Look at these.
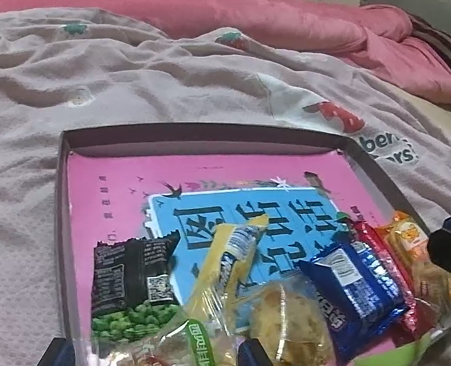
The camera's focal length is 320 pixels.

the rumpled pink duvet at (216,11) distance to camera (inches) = 24.6
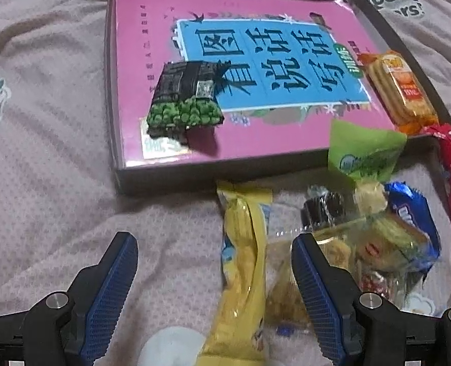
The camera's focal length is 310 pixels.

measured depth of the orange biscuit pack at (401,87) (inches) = 9.9
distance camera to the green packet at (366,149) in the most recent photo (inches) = 7.8
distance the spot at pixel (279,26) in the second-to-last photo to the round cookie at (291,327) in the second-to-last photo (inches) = 28.8
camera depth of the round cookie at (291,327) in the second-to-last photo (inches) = 5.6
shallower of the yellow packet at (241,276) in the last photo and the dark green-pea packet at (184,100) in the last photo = yellow packet
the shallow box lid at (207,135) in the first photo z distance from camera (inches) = 11.3
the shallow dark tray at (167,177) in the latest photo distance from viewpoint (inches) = 7.0
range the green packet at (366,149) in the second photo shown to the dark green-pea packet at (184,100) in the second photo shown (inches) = 5.0
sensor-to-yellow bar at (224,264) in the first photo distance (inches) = 6.6
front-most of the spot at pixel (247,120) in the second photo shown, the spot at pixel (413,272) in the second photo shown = spot at pixel (413,272) in the second photo shown
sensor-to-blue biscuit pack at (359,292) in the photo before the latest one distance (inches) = 7.0
